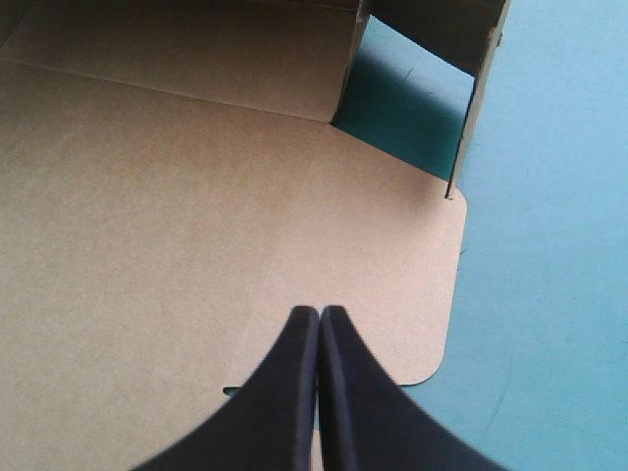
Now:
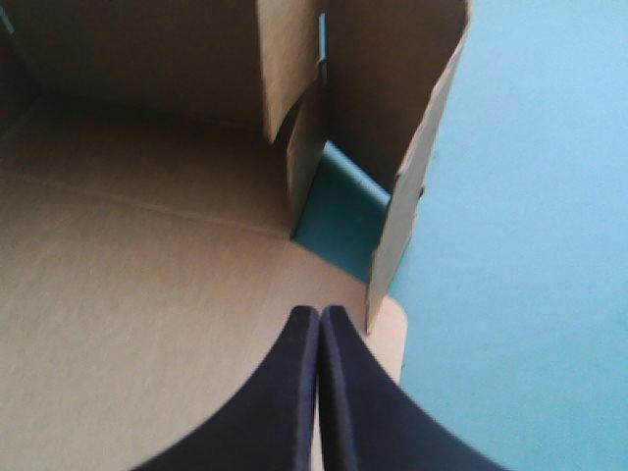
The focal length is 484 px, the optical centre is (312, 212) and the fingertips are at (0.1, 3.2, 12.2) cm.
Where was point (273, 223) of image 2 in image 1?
[313, 107]
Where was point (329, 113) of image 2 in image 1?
out of view
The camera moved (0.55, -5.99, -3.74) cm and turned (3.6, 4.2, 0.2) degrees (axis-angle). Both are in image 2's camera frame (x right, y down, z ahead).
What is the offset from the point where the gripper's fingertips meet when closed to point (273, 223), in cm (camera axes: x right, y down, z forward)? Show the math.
In image 1: (313, 107)
Lens distortion: small
Without the rotation = (313, 107) rotated by (-3.6, -4.2, -0.2) degrees = (277, 138)
Parallax in y = 138 - 223 = -85 px
Pixels from centre = 138 - 212 = -74 px
Depth = (focal length * move down - pixels from centre * move ahead) / parallax = (484 * (-5.99) - (-74) * (-3.74)) / (-85) = (-2899.16 - 276.76) / (-85) = -3175.92 / (-85) = 37.4 cm
Right of the camera = (x - centre x) * depth / focal length = (273 - 312) * 37.4 / 484 = -3.0 cm
Down from the camera = (y - centre y) * depth / focal length = (223 - 212) * 37.4 / 484 = 0.8 cm
Offset = (right, down, depth) - fingertips = (-3.0, 0.8, 37.4) - (0.1, 3.2, 12.2) = (-3.1, -2.4, 25.2) cm
If I closed now, would that point be between the fingertips? no
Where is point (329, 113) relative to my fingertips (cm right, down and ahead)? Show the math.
In image 1: out of view, so can't triangulate
Estimated depth ≈ 36.9 cm
Right of the camera = (x - centre x) * depth / focal length = (329 - 312) * 36.9 / 484 = 1.3 cm
Down from the camera = (y - centre y) * depth / focal length = (113 - 212) * 36.9 / 484 = -7.5 cm
Offset = (right, down, depth) - fingertips = (1.3, -7.5, 36.9) - (0.1, 3.2, 12.2) = (1.2, -10.7, 24.7) cm
If I closed now, would that point be between the fingertips? no
